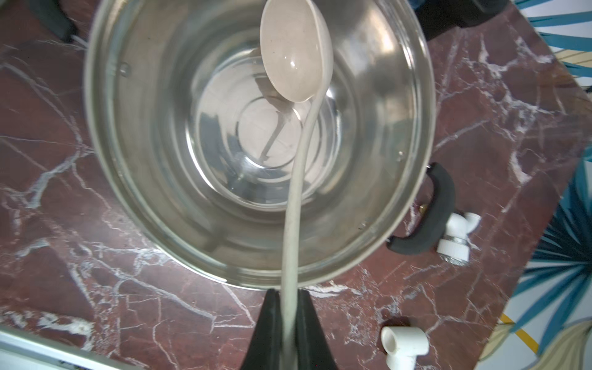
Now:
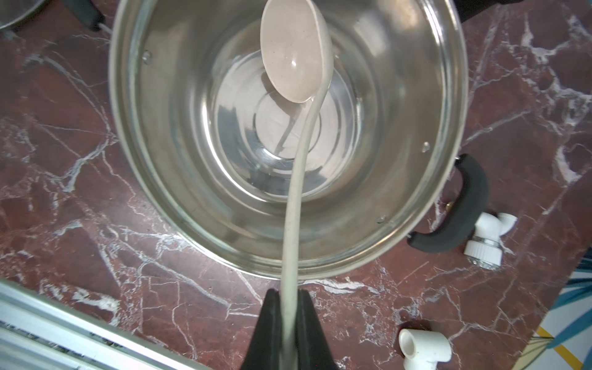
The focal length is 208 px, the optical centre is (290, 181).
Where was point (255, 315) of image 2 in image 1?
[241, 325]
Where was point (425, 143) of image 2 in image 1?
[400, 153]
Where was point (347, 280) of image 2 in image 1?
[331, 284]
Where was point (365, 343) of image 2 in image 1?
[350, 343]
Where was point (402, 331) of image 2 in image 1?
[384, 329]
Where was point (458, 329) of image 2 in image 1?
[433, 322]
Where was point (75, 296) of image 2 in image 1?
[41, 322]
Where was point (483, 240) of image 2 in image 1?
[453, 239]
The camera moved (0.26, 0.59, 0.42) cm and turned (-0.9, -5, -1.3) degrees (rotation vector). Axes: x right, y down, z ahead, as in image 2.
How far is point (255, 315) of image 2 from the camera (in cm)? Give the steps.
Same point in image 1: (241, 325)
Lens distortion: small, but non-square pixels can throw off triangulation
Depth by eye ≈ 29.1 cm
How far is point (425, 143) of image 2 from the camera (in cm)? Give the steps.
Same point in image 1: (400, 153)
Lens distortion: small
Without the rotation = (400, 153) rotated by (0.9, 5, 1.3) degrees = (425, 151)
Disparity in y = 151 − 143 = 8 px, too small to triangulate
Depth by eye ≈ 18.7 cm
